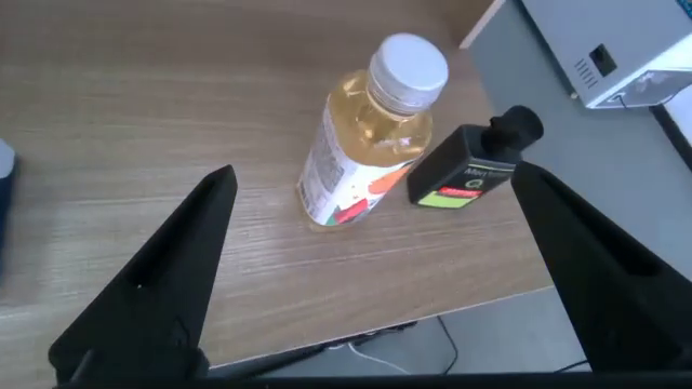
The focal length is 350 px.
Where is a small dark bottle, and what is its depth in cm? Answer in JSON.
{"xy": [467, 166], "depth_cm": 29.8}
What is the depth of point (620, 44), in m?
1.486
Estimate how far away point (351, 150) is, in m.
0.219
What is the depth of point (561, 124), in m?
1.578
